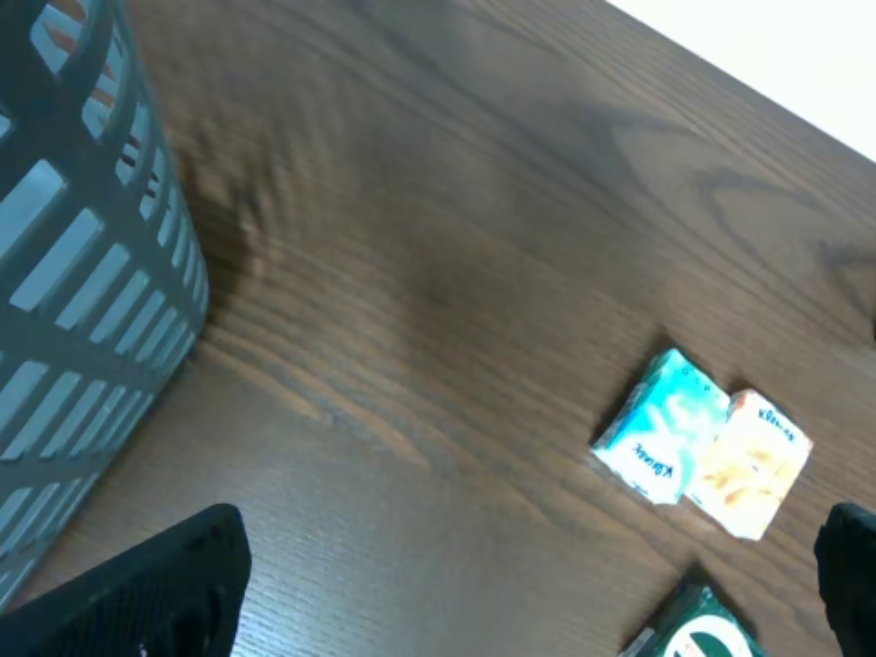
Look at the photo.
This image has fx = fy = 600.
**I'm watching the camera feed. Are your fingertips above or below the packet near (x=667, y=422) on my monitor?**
The fingertips appear below the packet near (x=667, y=422) in the photo.

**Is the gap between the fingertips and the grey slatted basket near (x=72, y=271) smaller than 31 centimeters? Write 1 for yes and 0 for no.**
1

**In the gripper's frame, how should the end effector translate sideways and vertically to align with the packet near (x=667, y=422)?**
The gripper should go 7.8 centimeters to the right and 12.0 centimeters down.

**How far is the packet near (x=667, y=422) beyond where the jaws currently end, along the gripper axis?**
20.4 centimeters.

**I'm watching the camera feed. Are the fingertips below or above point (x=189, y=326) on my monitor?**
The fingertips appear below point (x=189, y=326) in the picture.

